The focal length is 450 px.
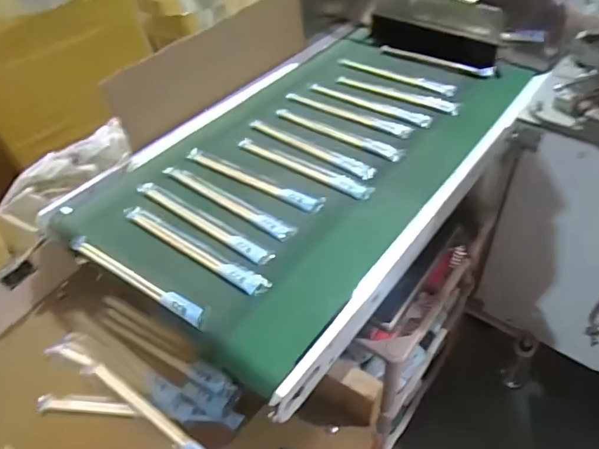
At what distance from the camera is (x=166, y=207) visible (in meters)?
0.59

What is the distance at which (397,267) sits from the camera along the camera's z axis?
537 millimetres

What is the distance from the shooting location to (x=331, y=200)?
0.58 m

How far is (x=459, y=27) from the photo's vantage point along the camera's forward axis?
2.617 feet

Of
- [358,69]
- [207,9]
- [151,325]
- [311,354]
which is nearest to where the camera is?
[311,354]

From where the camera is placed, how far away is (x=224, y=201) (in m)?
0.60

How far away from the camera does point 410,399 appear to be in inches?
36.34

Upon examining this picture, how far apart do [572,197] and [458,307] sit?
296 mm

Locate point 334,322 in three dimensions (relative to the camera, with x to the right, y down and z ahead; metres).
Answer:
(0.036, 0.101, 0.464)

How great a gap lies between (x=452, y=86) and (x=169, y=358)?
1.951ft

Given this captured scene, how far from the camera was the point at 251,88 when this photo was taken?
2.600 ft

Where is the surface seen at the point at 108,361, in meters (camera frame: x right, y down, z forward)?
(-0.232, 0.167, 0.572)

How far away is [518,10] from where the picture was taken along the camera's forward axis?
0.77m

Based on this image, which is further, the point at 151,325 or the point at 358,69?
the point at 358,69

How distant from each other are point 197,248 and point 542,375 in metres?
0.85

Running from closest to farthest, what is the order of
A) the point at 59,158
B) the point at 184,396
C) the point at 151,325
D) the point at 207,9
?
the point at 184,396, the point at 151,325, the point at 59,158, the point at 207,9

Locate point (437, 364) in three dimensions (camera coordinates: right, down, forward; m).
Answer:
(0.303, 0.308, 0.981)

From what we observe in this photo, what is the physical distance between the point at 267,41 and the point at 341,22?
21.1 centimetres

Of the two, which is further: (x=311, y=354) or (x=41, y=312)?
(x=41, y=312)

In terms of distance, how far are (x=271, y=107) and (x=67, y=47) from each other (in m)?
0.54

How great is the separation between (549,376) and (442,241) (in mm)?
556

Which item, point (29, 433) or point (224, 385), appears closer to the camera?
point (224, 385)

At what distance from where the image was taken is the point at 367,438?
49.2 cm
